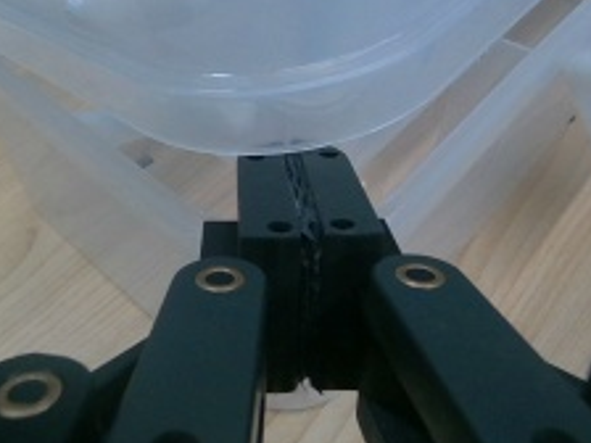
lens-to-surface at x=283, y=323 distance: 0.088 metres
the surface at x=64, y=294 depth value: 0.224 metres
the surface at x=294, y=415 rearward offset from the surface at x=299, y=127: 0.080 metres
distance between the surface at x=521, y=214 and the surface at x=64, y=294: 0.194 metres
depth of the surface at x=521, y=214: 0.253 metres
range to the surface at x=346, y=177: 0.104 metres
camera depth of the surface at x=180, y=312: 0.071 metres
